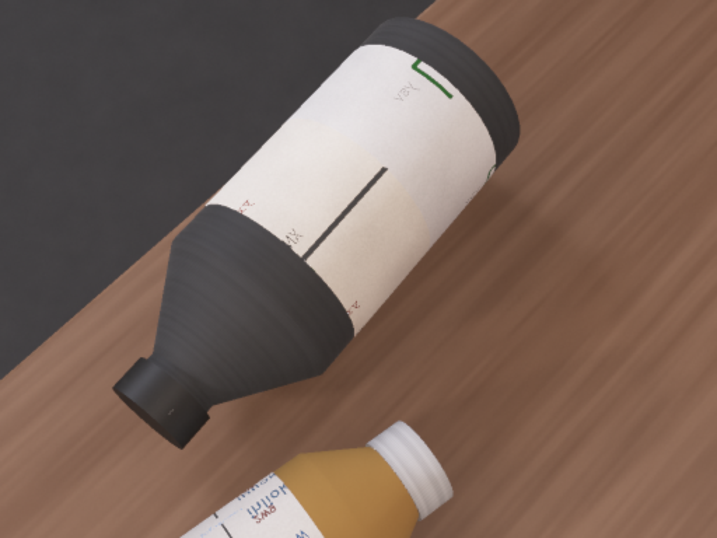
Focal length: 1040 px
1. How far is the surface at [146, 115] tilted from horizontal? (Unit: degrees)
0
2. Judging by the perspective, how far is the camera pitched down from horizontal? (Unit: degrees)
68
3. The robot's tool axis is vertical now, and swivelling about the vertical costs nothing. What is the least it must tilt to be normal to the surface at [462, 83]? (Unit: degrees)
21
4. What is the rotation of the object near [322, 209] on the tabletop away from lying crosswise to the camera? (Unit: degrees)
51
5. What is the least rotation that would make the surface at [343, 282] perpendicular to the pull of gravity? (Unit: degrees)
47
